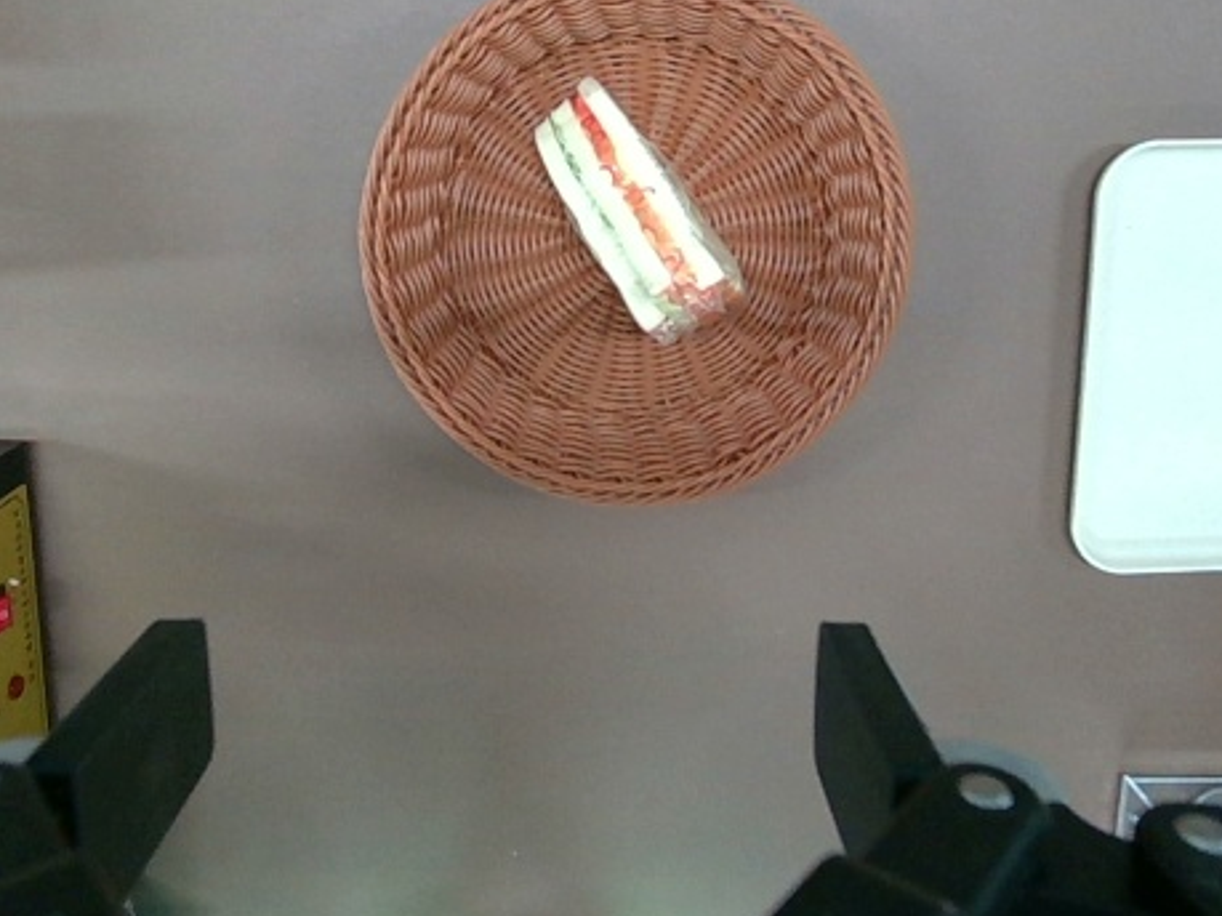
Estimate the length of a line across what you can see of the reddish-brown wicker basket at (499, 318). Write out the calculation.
Real span: about 28.9 cm
Opposite edges: (360, 230), (909, 230)
Apparent span = 909 - 360 = 549 px
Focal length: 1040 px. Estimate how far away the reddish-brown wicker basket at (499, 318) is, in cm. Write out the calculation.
Distance from the camera = focal length * real span / apparent span = 1040 * 28.9 / 549 = 54.7 cm
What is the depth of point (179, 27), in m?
0.58
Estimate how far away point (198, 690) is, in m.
0.14
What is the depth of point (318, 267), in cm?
60.6
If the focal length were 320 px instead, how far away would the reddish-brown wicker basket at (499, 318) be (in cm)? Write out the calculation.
Distance from the camera = focal length * real span / apparent span = 320 * 28.9 / 549 = 16.8 cm
